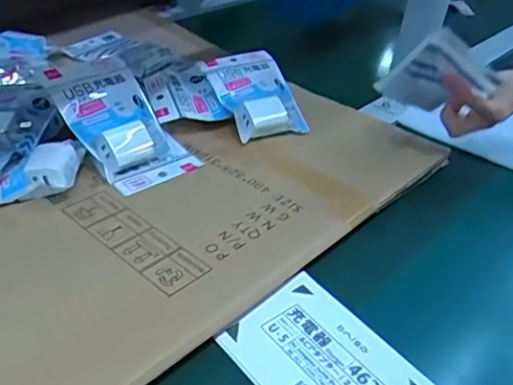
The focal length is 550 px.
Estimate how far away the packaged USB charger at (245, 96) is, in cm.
66.8
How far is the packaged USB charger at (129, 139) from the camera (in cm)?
56.9
